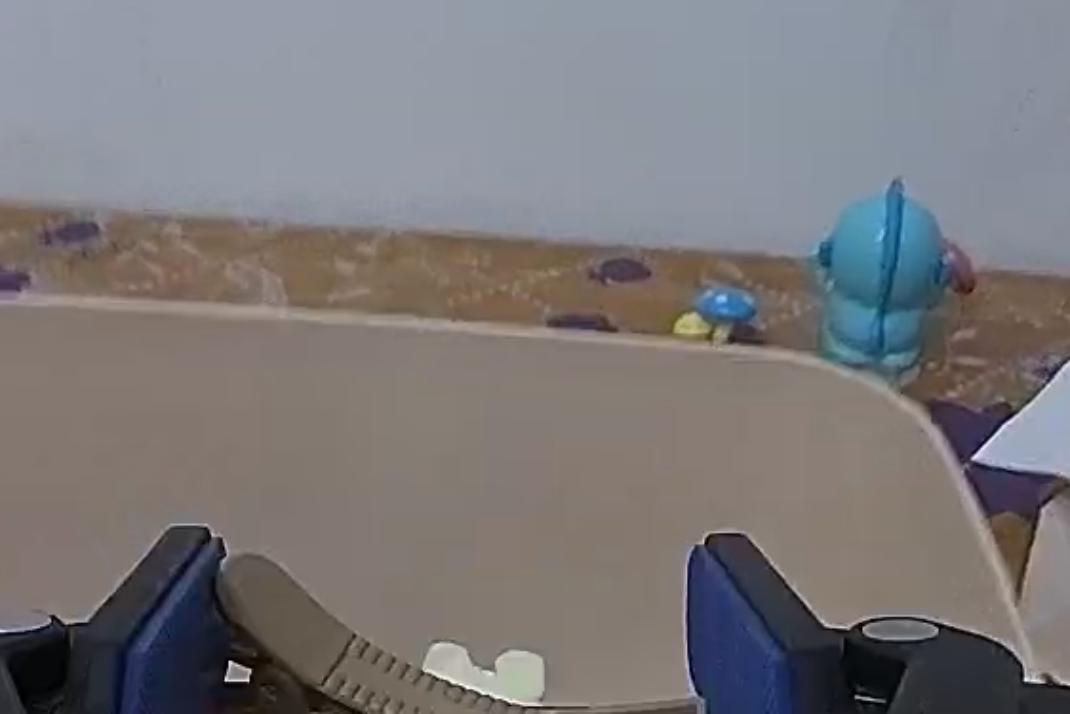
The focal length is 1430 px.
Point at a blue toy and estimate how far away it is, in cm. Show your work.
Pixel: (880, 263)
Edges: (823, 243), (927, 313)
Size in the image = √((927 - 823)² + (313 - 243)²) = 125 px
True size ≈ 4.9 cm
Depth = focal length · true size / size in the image = 1430 · 4.9 / 125 = 56.1 cm
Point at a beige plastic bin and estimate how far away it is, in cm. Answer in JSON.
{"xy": [490, 486], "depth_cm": 32.4}
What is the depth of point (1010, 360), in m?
0.540
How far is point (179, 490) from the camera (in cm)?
33.7
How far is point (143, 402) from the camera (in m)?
0.330
